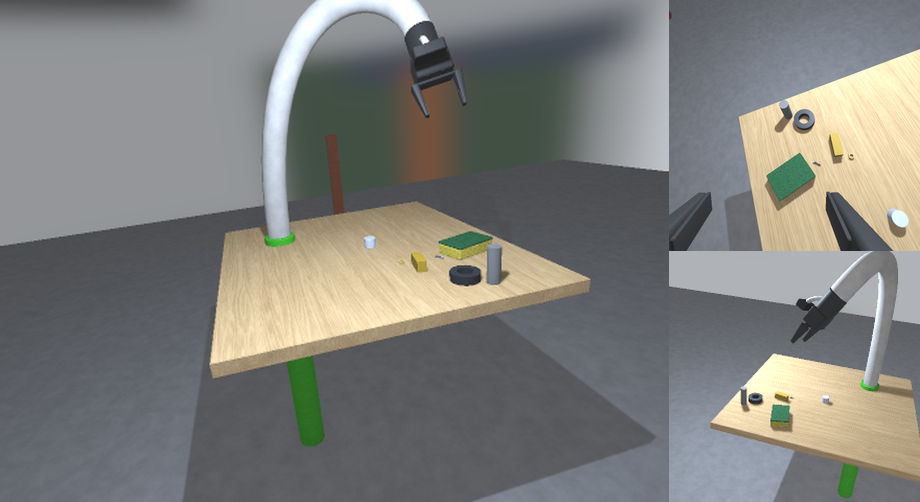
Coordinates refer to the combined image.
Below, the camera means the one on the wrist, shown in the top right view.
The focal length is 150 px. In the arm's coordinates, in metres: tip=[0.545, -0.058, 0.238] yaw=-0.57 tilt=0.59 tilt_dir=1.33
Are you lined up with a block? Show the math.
Block: pixel (836, 145)
Where the gripper would land: (806, 188)
Error right in the picture ≈ 0.084 m
Error up in the picture ≈ 0.103 m
Picture right, in the arm's axes = (cos(yaw), sin(yaw)) = (cos(-0.57), sin(-0.57)) = (0.842, -0.540)
Picture up, in the arm's axes = (-sin(yaw), cos(yaw)) = (0.540, 0.842)
Move = error right × picture right + error up × picture up = 0.084 × (0.842, -0.540) + 0.103 × (0.540, 0.842) = (0.126, 0.041) m
Goal = tip + move = (0.545, -0.058) + (0.126, 0.041) = (0.671, -0.017) m
Distance to move = √(0.126² + 0.041²) = 0.133 m
Lined up (within 0.02 m)? 0.133 ≥ 0.02, so no
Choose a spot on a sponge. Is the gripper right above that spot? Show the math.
Sponge: pixel (790, 176)
Where the gripper would land: (806, 188)
Error right in the picture ≈ -0.036 m
Error up in the picture ≈ 0.027 m
Picture right, in the arm's axes = (cos(yaw), sin(yaw)) = (cos(-0.57), sin(-0.57)) = (0.842, -0.540)
Picture up, in the arm's axes = (-sin(yaw), cos(yaw)) = (0.540, 0.842)
Move = error right × picture right + error up × picture up = -0.036 × (0.842, -0.540) + 0.027 × (0.540, 0.842) = (-0.016, 0.042) m
Goal = tip + move = (0.545, -0.058) + (-0.016, 0.042) = (0.529, -0.016) m
Distance to move = √((-0.016)² + 0.042²) = 0.045 m
Lined up (within 0.02 m)? 0.045 ≥ 0.02, so no
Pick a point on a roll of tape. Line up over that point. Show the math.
Roll of tape: pixel (801, 114)
Where the gripper would land: (806, 188)
Error right in the picture ≈ -0.001 m
Error up in the picture ≈ 0.201 m
Picture right, in the arm's axes = (cos(yaw), sin(yaw)) = (cos(-0.57), sin(-0.57)) = (0.842, -0.540)
Picture up, in the arm's axes = (-sin(yaw), cos(yaw)) = (0.540, 0.842)
Move = error right × picture right + error up × picture up = -0.001 × (0.842, -0.540) + 0.201 × (0.540, 0.842) = (0.108, 0.170) m
Goal = tip + move = (0.545, -0.058) + (0.108, 0.170) = (0.653, 0.112) m
Distance to move = √(0.108² + 0.170²) = 0.201 m
Already lined up (within 0.02 m)? 0.201 ≥ 0.02, so no
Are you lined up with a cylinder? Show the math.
Cylinder: pixel (897, 217)
Where the gripper would land: (806, 188)
Error right in the picture ≈ 0.184 m
Error up in the picture ≈ -0.054 m
Picture right, in the arm's axes = (cos(yaw), sin(yaw)) = (cos(-0.57), sin(-0.57)) = (0.842, -0.540)
Picture up, in the arm's axes = (-sin(yaw), cos(yaw)) = (0.540, 0.842)
Move = error right × picture right + error up × picture up = 0.184 × (0.842, -0.540) + (-0.054) × (0.540, 0.842) = (0.126, -0.145) m
Goal = tip + move = (0.545, -0.058) + (0.126, -0.145) = (0.671, -0.203) m
Distance to move = √(0.126² + (-0.145)²) = 0.192 m
Lined up (within 0.02 m)? 0.192 ≥ 0.02, so no
